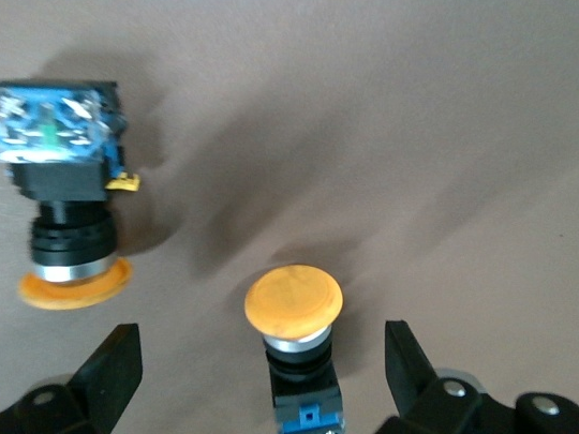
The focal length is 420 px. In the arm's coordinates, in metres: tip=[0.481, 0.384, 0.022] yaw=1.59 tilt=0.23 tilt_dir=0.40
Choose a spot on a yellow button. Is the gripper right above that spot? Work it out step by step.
Yellow button: at (294, 311)
Where the gripper would land: (263, 329)
Error right in the picture: about 0.012 m
Error up in the picture: about 0.011 m
Picture right, in the arm's axes = (cos(yaw), sin(yaw)) = (cos(1.59), sin(1.59)) = (-0.019, 1.000)
Picture up, in the arm's axes = (-sin(yaw), cos(yaw)) = (-1.000, -0.019)
Move = error right * picture right + error up * picture up = 0.012 * (-0.019, 1.000) + 0.011 * (-1.000, -0.019) = (-0.011, 0.012) m
Target = tip + move = (0.481, 0.384) + (-0.011, 0.012) = (0.470, 0.396) m
Length of the move = sqrt((-0.011)^2 + 0.012^2) = 0.016 m
Lined up (within 0.02 m)? 0.016 < 0.02, so yes
